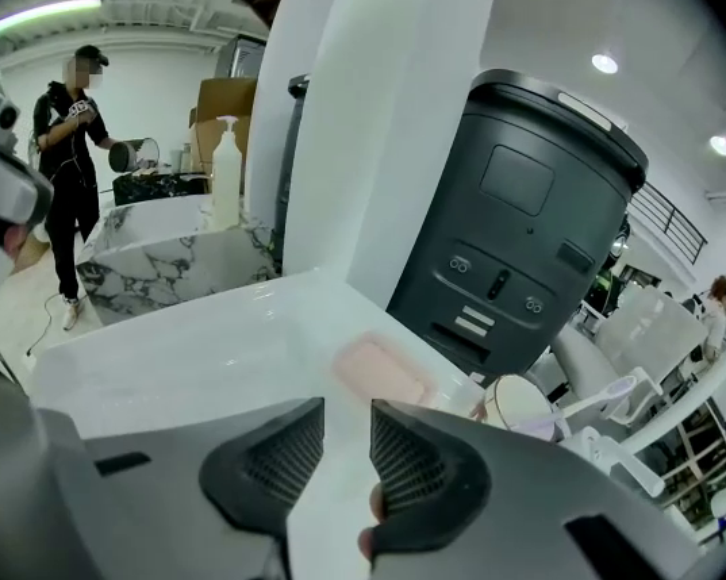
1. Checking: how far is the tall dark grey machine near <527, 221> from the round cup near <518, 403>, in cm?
44.2
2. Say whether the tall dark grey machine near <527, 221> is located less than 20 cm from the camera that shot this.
nope
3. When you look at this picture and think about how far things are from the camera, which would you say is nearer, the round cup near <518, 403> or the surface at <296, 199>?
round cup near <518, 403>
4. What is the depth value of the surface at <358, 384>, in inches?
9.2
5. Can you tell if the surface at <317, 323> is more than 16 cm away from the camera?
yep
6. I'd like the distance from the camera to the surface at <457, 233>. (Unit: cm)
49.1
